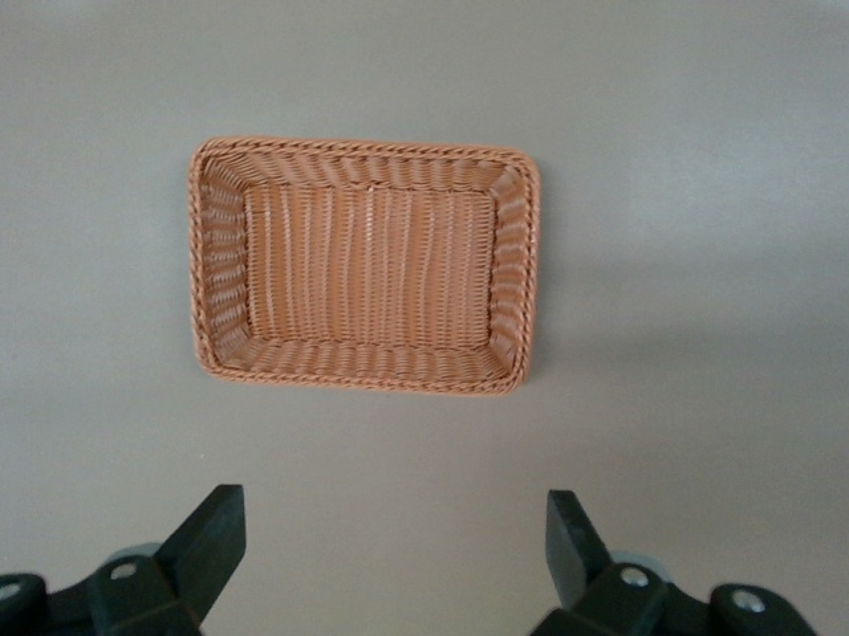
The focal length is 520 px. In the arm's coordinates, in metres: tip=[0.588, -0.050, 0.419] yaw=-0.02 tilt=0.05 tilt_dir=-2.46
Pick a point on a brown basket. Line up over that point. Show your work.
Brown basket: at (358, 264)
Spot straight below the gripper: (433, 335)
Offset right in the image ≈ -0.080 m
Offset up in the image ≈ 0.080 m
Image right, in the arm's axes = (cos(yaw), sin(yaw)) = (cos(-0.02), sin(-0.02)) = (1.000, -0.020)
Image up, in the arm's axes = (-sin(yaw), cos(yaw)) = (0.020, 1.000)
Move = offset right · image right + offset up · image up = -0.080 · (1.000, -0.020) + 0.080 · (0.020, 1.000) = (-0.078, 0.082) m
Target = tip + move = (0.588, -0.050) + (-0.078, 0.082) = (0.510, 0.032) m
Length of the move = √((-0.078)² + 0.082²) = 0.113 m
Lined up already (within 0.02 m)? 0.113 ≥ 0.02, so no
